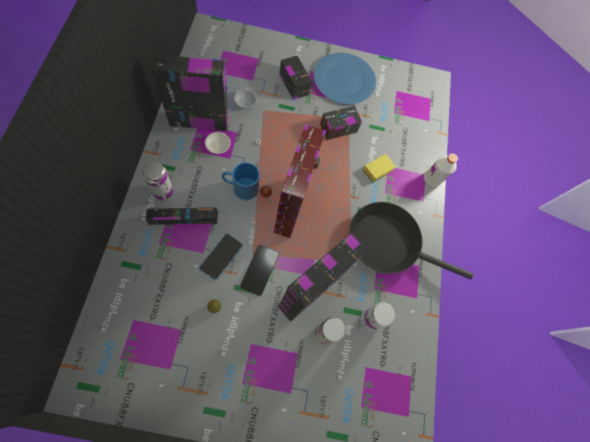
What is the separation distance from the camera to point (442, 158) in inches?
50.82

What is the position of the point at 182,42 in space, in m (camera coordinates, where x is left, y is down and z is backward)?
(0.415, -0.662, -1.465)

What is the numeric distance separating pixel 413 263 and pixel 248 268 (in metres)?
0.510

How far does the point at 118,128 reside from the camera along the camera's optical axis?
1093 mm

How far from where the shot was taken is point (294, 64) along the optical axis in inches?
55.54

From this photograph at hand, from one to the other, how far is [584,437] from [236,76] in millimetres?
2113

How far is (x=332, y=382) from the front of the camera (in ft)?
3.671

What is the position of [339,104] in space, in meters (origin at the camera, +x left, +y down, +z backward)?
(-0.166, -0.433, -1.466)

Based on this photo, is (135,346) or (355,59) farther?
(355,59)

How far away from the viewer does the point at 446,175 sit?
130.4 cm

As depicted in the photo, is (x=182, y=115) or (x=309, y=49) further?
(x=309, y=49)

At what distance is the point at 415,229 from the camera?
1283mm

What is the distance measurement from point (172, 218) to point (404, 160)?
0.817 meters

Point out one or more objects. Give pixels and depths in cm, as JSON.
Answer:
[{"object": "bottle", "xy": [441, 169], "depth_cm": 129.2}, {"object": "jar", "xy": [158, 180], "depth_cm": 113.7}, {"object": "box", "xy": [182, 215], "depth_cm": 119.7}, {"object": "phone", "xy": [259, 270], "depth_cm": 120.1}]

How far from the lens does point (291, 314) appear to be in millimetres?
1070

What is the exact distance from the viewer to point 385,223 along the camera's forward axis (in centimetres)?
131.0

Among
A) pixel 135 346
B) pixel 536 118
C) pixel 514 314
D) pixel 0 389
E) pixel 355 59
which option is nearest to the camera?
pixel 0 389

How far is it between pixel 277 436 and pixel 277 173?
787mm
